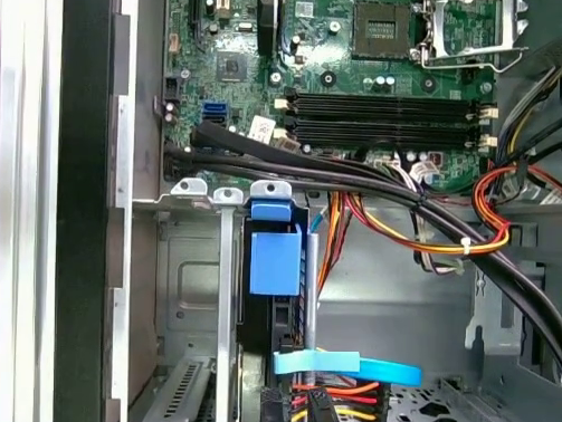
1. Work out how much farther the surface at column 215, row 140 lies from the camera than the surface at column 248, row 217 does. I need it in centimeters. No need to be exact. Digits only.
7
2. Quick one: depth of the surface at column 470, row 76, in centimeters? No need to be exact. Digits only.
33
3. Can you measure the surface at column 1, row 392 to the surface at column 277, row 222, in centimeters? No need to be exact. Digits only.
30
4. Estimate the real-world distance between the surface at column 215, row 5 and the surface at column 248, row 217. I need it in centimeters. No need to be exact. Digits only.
21
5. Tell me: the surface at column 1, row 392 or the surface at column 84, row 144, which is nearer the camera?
surface at column 84, row 144
